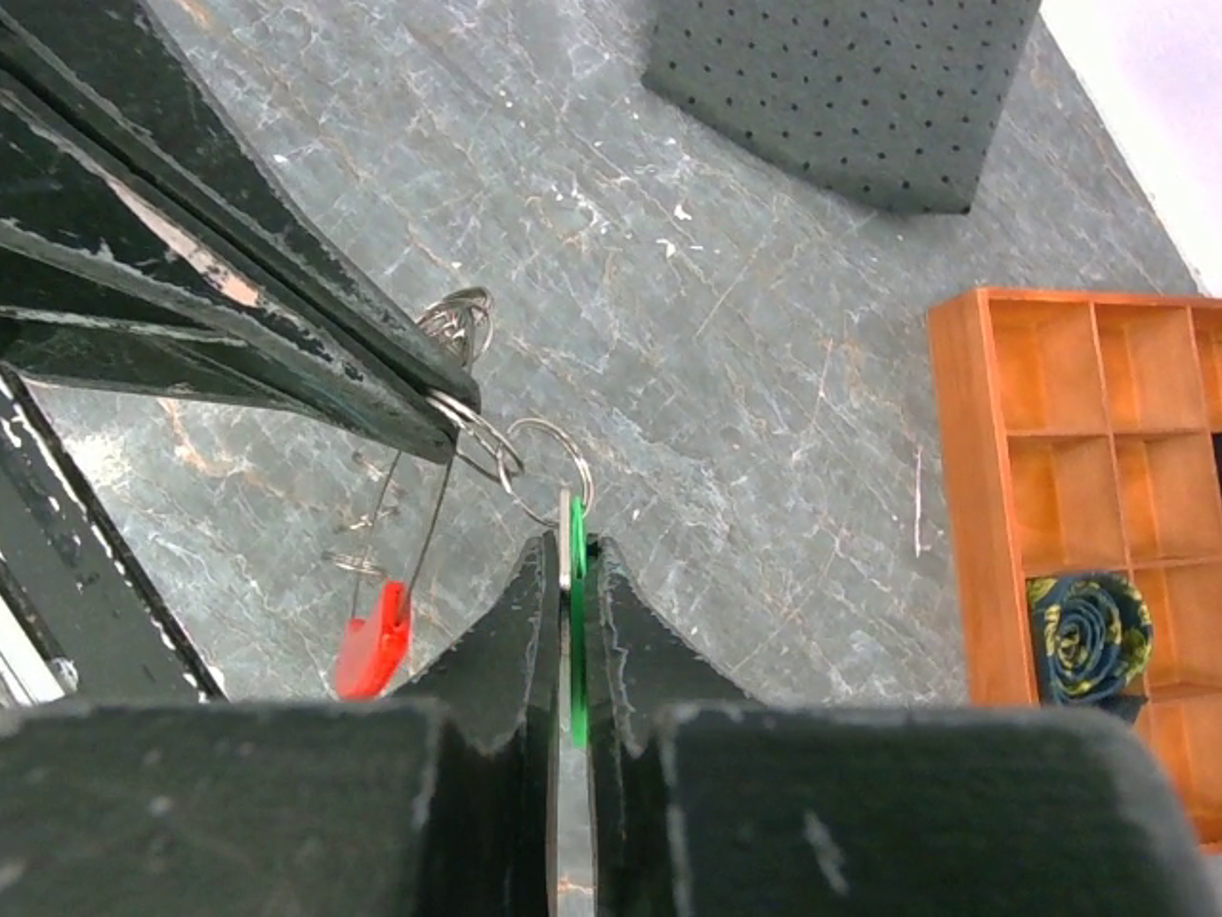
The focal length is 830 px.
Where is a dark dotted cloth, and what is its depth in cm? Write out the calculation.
Location: (842, 86)
Edge pixels: (680, 106), (1001, 106)
Apparent span = 1001 - 680 = 321 px
Actual span: about 20.3 cm
Distance = focal length * actual span / apparent span = 830 * 20.3 / 321 = 52.5 cm
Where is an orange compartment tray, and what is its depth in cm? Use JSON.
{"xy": [972, 478], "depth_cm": 50.0}
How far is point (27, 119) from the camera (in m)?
0.094
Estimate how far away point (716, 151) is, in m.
0.508
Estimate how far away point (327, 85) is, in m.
0.444
